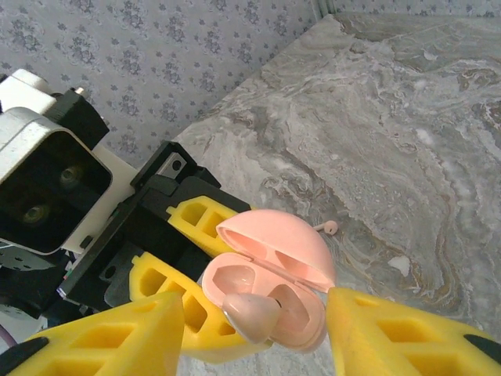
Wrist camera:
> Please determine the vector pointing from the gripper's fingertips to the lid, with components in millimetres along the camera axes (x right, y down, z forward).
[7, -19, 12]
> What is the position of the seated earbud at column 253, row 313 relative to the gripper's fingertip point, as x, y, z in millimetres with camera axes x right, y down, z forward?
[-1, 2, -2]
